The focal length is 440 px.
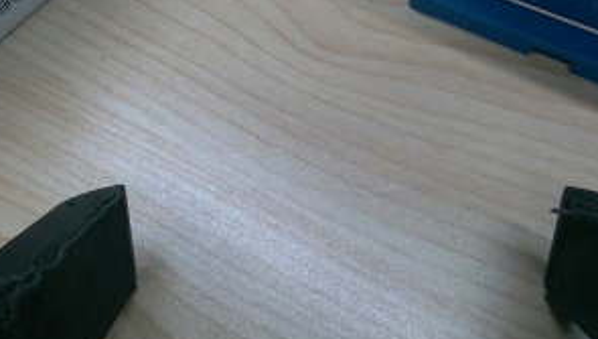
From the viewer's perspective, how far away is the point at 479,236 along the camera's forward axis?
102 millimetres

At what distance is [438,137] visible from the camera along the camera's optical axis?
4.48 inches

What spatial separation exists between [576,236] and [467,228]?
0.095 ft

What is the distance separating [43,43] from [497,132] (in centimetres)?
13.1

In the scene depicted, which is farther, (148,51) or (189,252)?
(148,51)

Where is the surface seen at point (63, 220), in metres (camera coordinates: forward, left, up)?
(0.070, 0.037, -0.008)

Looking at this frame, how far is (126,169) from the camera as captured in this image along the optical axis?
110 mm

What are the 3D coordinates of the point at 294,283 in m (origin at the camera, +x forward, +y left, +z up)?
(0.097, 0.001, -0.025)

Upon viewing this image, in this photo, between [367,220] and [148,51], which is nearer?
[367,220]

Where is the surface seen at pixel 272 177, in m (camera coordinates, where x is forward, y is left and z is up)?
(0.109, 0.006, -0.002)

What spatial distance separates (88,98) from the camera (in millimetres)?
120

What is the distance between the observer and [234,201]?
0.106 m

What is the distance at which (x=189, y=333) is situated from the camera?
0.093m

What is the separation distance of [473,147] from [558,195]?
0.075ft

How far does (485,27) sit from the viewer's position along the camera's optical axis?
0.414 feet

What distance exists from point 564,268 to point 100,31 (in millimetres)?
134

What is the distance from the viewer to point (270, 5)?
0.136 metres

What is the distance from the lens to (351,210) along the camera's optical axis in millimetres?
105

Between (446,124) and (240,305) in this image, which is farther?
(446,124)

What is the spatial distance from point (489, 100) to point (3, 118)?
13.1cm

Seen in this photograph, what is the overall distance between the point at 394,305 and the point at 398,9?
0.291 ft
